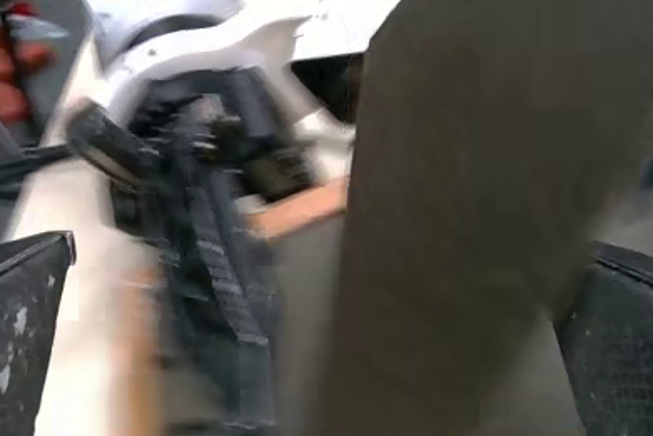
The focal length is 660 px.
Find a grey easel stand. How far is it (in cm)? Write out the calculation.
Pixel: (518, 152)
Edge pixels: (361, 101), (592, 233)
Size in pixels = sqrt((592 - 361)^2 + (233 - 101)^2) = 266 px
Actual size ≈ 3.6 cm
Depth = focal length * actual size / size in pixels = 660 * 3.6 / 266 = 8.9 cm
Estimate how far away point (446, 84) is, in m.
0.09
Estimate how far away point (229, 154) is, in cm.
18.0
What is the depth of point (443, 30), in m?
0.09
